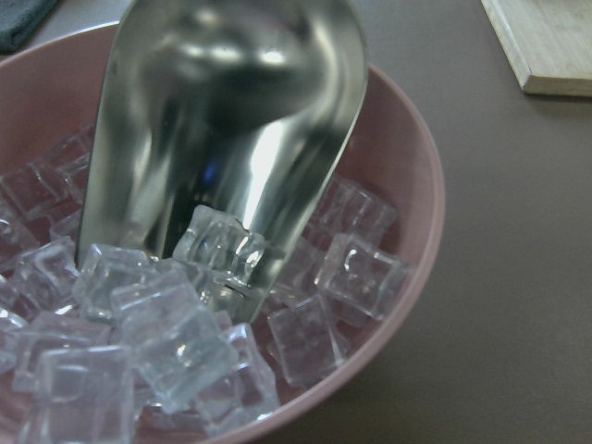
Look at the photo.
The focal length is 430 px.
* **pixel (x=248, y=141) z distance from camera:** 6.7 inches
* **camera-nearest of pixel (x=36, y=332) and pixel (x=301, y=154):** Pixel (x=36, y=332)
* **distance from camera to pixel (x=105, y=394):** 4.4 inches
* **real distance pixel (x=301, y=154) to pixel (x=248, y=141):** 0.9 inches
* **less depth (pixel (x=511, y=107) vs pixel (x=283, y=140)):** Pixel (x=283, y=140)
